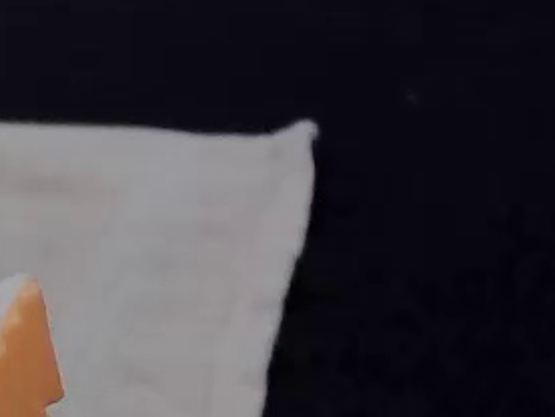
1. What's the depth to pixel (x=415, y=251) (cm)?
~43.6 cm
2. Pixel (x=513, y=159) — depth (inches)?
~19.2 in
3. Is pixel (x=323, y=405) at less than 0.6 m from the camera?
Yes
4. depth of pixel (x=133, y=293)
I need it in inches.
~16.6 in
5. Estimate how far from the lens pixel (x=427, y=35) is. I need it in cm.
~59.0 cm
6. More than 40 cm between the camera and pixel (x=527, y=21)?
Yes
